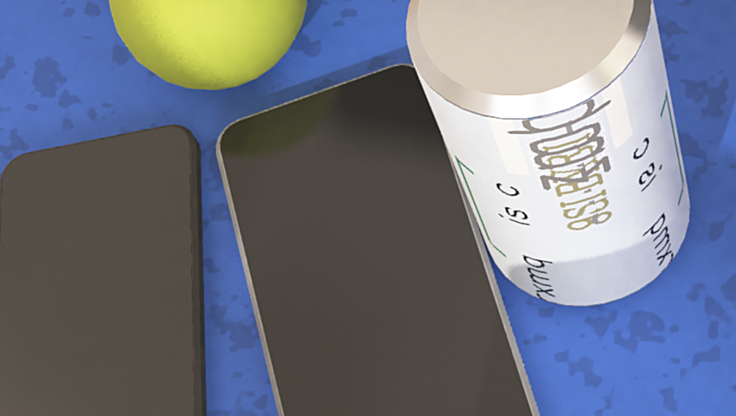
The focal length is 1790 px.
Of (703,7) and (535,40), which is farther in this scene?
(703,7)

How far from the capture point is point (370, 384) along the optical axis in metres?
0.558

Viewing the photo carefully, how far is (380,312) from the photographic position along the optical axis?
1.868 feet

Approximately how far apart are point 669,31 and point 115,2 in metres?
0.187

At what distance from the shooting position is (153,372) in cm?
57.9

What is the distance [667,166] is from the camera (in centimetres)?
51.9

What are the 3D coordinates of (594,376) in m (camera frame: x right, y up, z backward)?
(0.069, -0.052, -0.550)

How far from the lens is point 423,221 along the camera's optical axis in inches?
22.90

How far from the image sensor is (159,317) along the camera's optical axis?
1.931 feet

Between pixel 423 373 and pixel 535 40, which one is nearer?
pixel 535 40

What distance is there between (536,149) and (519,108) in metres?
0.018

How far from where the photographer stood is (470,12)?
1.562ft

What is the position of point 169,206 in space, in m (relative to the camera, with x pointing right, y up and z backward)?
(-0.067, 0.000, -0.609)

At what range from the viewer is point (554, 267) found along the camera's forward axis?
53.6cm

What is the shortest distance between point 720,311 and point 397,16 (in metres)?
0.163

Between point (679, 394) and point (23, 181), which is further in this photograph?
point (23, 181)

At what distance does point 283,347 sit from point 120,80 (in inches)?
5.36

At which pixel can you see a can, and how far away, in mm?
(559, 138), 471 mm
